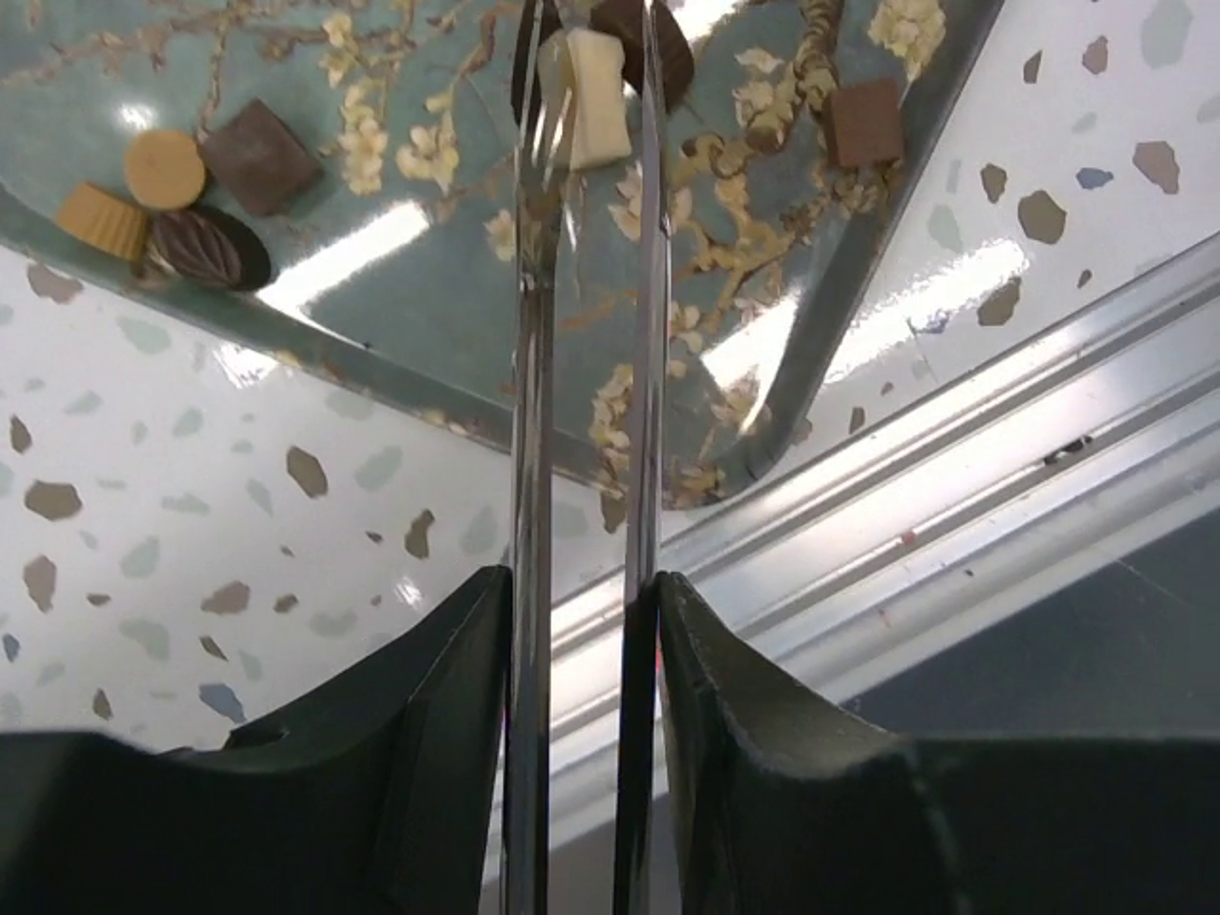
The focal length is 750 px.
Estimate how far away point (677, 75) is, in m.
0.228
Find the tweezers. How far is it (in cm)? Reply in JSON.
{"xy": [544, 134], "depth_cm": 16.6}
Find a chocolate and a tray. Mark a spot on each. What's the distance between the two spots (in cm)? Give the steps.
Chocolate: at (260, 162), depth: about 22.8 cm
Tray: at (391, 300), depth: about 25.4 cm
Gap across the image: about 5.0 cm
Depth gap = 25.4 - 22.8 = 2.6 cm
Straight-line distance = sqrt(gap across the image^2 + depth gap^2) = sqrt(5.0^2 + 2.6^2) = 5.6 cm
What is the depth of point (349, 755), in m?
0.061
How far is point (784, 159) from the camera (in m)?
0.242
